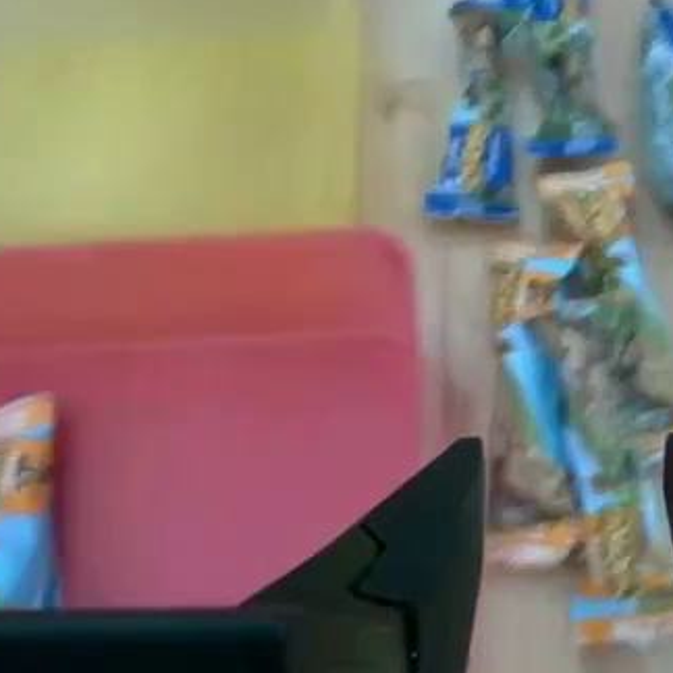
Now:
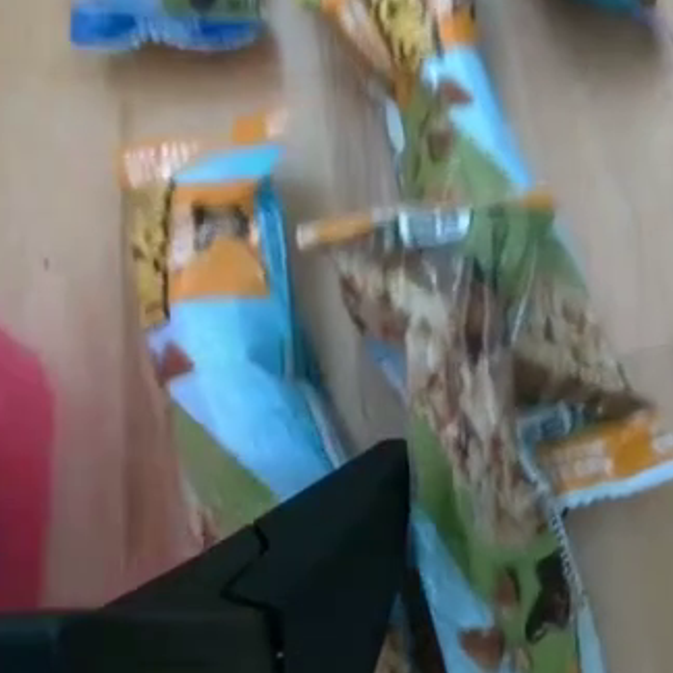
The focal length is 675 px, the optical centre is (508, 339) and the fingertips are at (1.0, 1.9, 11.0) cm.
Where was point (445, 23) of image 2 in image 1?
[616, 222]
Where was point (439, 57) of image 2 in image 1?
[617, 241]
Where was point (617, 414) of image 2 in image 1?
out of view
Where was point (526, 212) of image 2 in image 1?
[649, 315]
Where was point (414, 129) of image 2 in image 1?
[597, 271]
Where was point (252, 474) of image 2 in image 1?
[524, 406]
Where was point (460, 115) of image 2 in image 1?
[624, 270]
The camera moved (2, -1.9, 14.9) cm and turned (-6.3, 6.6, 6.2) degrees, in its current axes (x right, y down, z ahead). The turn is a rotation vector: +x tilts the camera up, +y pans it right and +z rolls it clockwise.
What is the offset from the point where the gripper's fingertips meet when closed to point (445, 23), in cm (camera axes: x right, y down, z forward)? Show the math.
Same point in image 1: (616, 222)
Lens distortion: small
Without the rotation = (616, 222) rotated by (6.3, -6.6, -6.2) degrees = (522, 138)
Disparity in y = 138 - 23 = 115 px
Pixels from centre = 138 - 339 = -201 px
Depth = (focal length * move down - pixels from centre * move ahead) / disparity = (675 * (-1.9) - (-201) * 14.9) / 115 = (-1282.5 - (-2994.9)) / 115 = 1712.4 / 115 = 14.9 cm
Right of the camera = (x - centre x) * depth / focal length = (445 - 508) * 14.9 / 675 = -1.4 cm
Down from the camera = (y - centre y) * depth / focal length = (23 - 339) * 14.9 / 675 = -7.0 cm
From the fingertips = (right, down, depth) - fingertips = (-1.4, -7.0, 14.9) - (1.0, 1.9, 11.0) = (-2.4, -8.9, 3.9) cm
Between the fingers? no
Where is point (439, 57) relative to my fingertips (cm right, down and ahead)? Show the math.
Same point in image 1: (617, 241)
Lens distortion: small
Without the rotation = (617, 241) rotated by (6.3, -6.6, -6.2) degrees = (525, 158)
Disparity in y = 158 - 57 = 101 px
Pixels from centre = 158 - 339 = -181 px
Depth = (focal length * move down - pixels from centre * move ahead) / disparity = (675 * (-1.9) - (-181) * 14.9) / 101 = (-1282.5 - (-2696.9)) / 101 = 1414.4 / 101 = 14.0 cm
Right of the camera = (x - centre x) * depth / focal length = (439 - 508) * 14.0 / 675 = -1.4 cm
Down from the camera = (y - centre y) * depth / focal length = (57 - 339) * 14.0 / 675 = -5.8 cm
From the fingertips = (right, down, depth) - fingertips = (-1.4, -5.8, 14.0) - (1.0, 1.9, 11.0) = (-2.4, -7.7, 3.0) cm
Between the fingers? no
